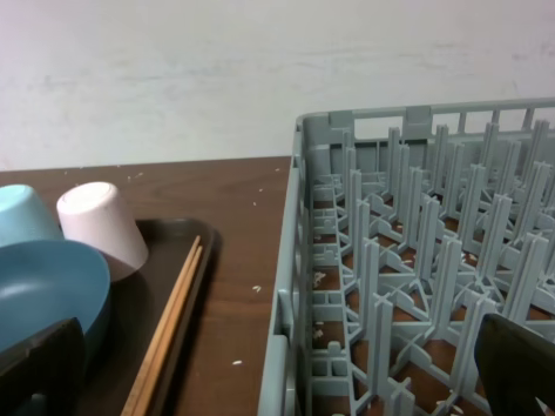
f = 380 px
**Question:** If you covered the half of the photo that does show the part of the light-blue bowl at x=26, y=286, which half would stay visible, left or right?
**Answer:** right

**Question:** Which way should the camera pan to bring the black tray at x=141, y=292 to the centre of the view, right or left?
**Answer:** left

